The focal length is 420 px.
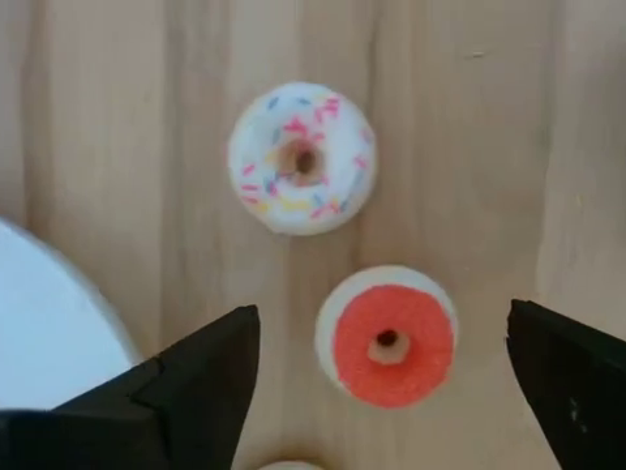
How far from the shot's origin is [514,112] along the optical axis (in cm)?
15.5

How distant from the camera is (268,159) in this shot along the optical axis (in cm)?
14.0

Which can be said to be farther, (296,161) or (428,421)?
(428,421)

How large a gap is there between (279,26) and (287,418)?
14.7cm

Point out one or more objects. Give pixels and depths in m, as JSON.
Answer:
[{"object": "tiny red donut", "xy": [387, 342], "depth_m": 0.145}]

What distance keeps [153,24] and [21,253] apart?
89 millimetres

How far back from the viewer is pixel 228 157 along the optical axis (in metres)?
0.156

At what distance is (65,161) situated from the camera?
0.156 metres

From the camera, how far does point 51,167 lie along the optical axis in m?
0.157

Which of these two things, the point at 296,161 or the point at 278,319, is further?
the point at 278,319

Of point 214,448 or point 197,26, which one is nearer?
point 214,448

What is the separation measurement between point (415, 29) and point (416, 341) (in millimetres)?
112

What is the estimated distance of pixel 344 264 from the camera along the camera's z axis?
161 millimetres

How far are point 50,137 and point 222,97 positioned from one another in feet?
0.205

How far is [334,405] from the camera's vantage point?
16.6 centimetres

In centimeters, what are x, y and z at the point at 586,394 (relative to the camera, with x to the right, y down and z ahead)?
(5.0, 2.9, 7.3)

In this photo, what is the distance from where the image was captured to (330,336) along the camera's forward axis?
146mm

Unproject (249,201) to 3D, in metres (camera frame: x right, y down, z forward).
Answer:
(-0.021, -0.011, 0.141)
